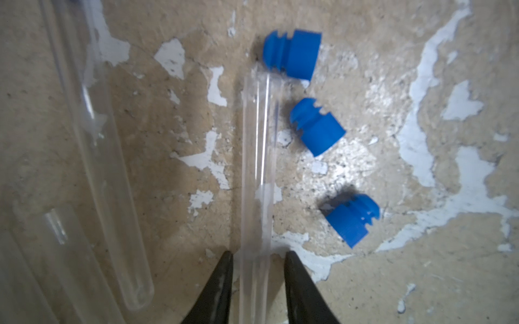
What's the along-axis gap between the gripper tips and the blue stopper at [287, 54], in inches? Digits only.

0.7

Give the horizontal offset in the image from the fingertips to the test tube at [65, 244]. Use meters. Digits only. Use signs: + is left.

+0.109

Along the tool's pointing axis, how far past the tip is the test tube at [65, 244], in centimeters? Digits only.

0.9

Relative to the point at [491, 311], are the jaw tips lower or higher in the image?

Higher

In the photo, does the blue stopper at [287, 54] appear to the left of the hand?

No

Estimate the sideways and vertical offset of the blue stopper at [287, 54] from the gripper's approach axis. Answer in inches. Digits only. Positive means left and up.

[-0.4, +3.6]

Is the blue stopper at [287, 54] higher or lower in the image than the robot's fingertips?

Higher

